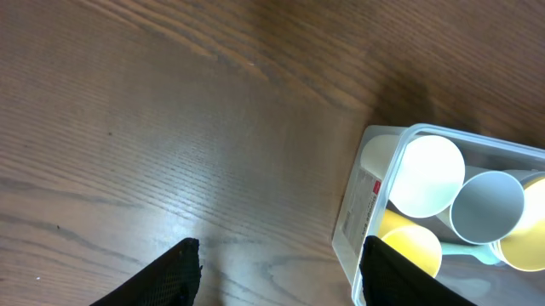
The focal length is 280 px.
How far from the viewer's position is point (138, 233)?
0.317 metres

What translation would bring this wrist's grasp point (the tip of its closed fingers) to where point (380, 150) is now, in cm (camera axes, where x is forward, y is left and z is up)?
(18.9, -10.9, 3.6)

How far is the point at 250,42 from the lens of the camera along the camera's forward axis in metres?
0.291

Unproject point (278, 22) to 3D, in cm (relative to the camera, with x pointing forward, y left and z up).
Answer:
(29.1, -0.3, 13.9)

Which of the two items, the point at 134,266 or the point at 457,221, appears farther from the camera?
the point at 134,266

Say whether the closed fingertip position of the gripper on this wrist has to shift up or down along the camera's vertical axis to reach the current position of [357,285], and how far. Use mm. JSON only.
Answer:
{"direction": "down", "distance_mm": 90}

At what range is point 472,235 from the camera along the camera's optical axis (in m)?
0.283

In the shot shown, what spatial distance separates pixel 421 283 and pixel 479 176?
0.284 metres

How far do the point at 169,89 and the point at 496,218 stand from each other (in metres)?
0.370

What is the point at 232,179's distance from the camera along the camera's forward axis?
319 millimetres

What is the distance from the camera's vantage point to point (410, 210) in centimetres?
26.2

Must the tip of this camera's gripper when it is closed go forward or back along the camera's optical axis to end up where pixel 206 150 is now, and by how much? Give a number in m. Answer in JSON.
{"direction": "forward", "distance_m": 0.213}

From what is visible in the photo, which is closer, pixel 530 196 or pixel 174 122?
pixel 174 122

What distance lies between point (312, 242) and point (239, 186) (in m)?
0.119

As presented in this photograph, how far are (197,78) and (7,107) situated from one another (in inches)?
7.45

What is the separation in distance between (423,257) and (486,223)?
0.079 meters

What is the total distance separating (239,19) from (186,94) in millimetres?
96

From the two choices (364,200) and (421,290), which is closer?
(421,290)

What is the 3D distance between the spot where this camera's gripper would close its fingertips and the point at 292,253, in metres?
0.272

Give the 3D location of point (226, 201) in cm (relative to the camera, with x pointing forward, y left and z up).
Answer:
(32.3, 5.7, -5.6)

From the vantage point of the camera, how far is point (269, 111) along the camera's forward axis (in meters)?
0.309

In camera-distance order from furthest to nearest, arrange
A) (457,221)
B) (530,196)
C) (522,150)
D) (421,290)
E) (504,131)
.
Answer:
(504,131)
(530,196)
(457,221)
(522,150)
(421,290)

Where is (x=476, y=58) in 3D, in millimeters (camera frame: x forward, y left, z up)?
(329, -243, 115)

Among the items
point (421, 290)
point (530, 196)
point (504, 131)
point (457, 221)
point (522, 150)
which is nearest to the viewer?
point (421, 290)

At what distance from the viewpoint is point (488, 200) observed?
11.53 inches

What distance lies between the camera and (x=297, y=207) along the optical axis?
0.337 meters

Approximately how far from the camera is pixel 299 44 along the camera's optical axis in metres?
0.298
